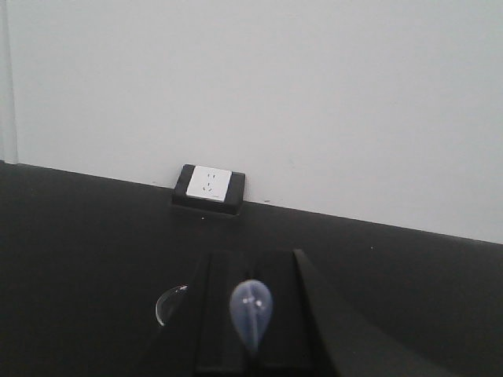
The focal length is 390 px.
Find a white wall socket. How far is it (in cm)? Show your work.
Pixel: (208, 184)
Edge pixels: (190, 180), (227, 186)
Apparent size = √((227 - 190)² + (186 - 180)²) = 37 px
Actual size ≈ 8.3 cm
Depth = focal length × actual size / apparent size = 390 × 8.3 / 37 = 87.5 cm
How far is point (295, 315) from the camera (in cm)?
9.0
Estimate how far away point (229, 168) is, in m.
0.881
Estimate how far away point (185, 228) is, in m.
0.735
